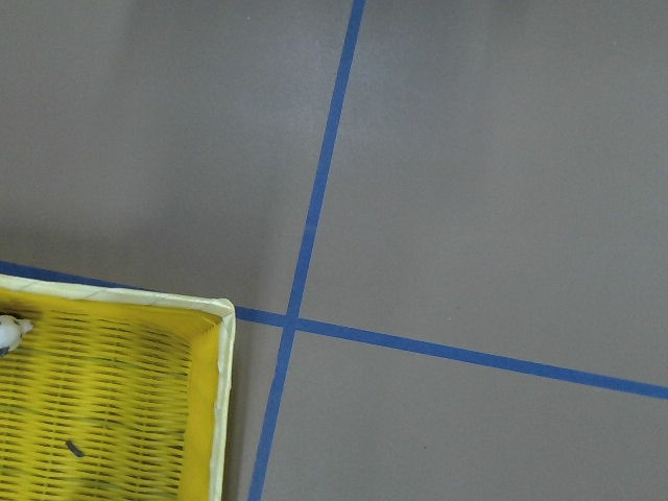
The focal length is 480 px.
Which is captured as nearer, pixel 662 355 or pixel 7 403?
pixel 7 403

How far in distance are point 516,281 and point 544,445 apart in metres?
0.135

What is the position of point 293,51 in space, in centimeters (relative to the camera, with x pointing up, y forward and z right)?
(17.0, 41.4, -3.5)

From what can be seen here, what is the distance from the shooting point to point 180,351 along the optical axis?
1.213 ft

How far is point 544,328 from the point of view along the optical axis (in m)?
0.402

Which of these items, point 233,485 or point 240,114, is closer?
point 233,485

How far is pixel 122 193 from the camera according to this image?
1.291 ft

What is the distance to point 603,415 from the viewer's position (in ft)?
1.306

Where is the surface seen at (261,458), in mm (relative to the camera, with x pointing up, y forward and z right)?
(-165, 377, -57)

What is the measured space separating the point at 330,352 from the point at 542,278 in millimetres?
189

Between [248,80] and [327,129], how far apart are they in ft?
0.258

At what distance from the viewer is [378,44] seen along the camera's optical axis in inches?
16.50

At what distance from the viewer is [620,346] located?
40.5 centimetres

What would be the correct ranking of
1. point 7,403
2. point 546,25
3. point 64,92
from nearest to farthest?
point 7,403 → point 64,92 → point 546,25

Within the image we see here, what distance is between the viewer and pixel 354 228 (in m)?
0.402

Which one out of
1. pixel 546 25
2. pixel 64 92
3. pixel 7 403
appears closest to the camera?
pixel 7 403

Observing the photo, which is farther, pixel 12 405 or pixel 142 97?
pixel 142 97

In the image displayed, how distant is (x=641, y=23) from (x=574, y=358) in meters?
0.309

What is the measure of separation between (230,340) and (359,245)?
13.9 cm

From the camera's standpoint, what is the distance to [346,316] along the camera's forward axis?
0.394m

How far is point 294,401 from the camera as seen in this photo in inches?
15.11

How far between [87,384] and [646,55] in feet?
1.807

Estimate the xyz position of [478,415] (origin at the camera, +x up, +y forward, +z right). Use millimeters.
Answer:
(-136, 392, 117)
